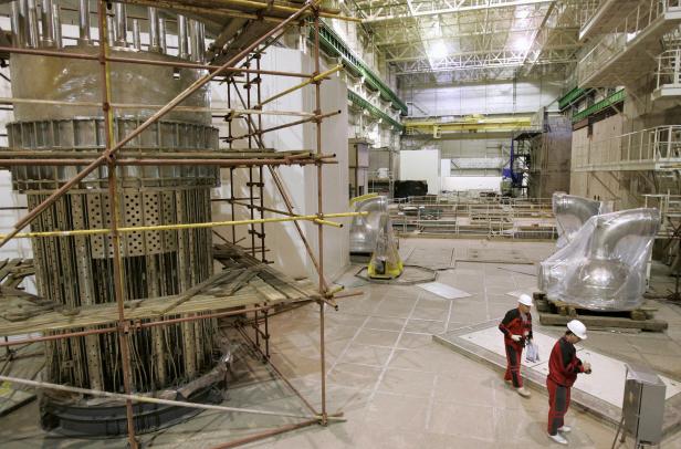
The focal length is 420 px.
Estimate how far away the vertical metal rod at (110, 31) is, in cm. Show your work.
Endpoints: (109, 16), (111, 47)
Physical size ≈ 38.2 cm
Size in pixels = √((111 - 109)² + (47 - 16)²) = 31 px
Distance = focal length × physical size / size in pixels = 420 × 38.2 / 31 = 517.5 cm
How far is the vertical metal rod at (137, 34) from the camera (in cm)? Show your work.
Endpoints: (136, 19), (136, 49)
Physical size ≈ 38.0 cm
Size in pixels = 49 - 19 = 30 px
Distance = focal length × physical size / size in pixels = 420 × 38.0 / 30 = 532.0 cm
